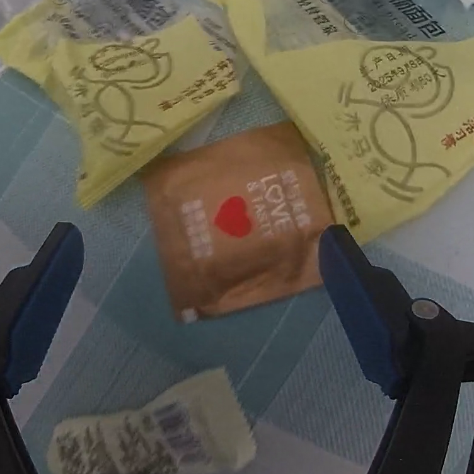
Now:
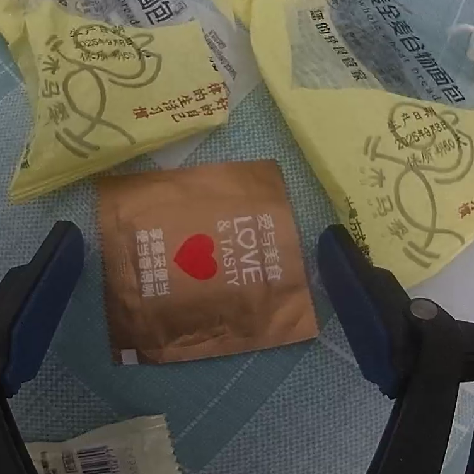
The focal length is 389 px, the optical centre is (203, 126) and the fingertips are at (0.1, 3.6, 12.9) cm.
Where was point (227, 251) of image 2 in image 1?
[259, 208]
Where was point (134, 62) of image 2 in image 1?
[149, 66]
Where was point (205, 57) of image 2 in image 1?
[206, 42]
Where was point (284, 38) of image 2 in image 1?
[259, 12]
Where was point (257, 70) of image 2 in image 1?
[240, 45]
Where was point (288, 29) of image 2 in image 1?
[262, 3]
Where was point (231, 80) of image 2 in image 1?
[233, 54]
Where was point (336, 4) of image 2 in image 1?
out of view
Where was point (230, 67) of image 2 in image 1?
[229, 43]
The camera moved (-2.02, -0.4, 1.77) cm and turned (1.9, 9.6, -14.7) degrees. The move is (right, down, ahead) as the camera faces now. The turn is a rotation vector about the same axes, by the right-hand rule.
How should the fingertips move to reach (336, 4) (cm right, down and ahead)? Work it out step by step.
Match in image 1: out of view, so can't triangulate
Estimated depth ≈ 15.5 cm
Right of the camera ≈ 5.7 cm
Down from the camera ≈ -5.3 cm
Offset = (right, down, depth) − fingertips = (5.7, -5.3, 15.5) − (0.1, 3.6, 12.9) = (5.6, -8.9, 2.6) cm
Between the fingers? no
